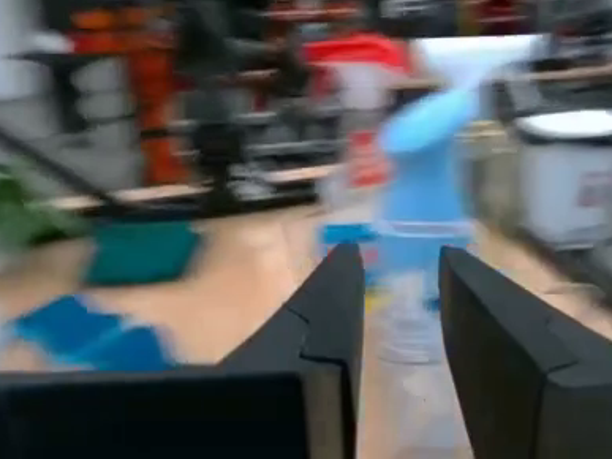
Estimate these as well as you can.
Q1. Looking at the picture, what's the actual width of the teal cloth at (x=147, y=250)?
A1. around 12.6 centimeters

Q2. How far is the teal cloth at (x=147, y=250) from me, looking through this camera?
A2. around 64.1 centimeters

